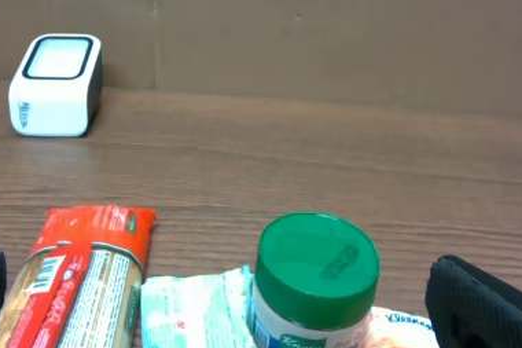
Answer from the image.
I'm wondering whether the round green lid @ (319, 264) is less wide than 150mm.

Yes.

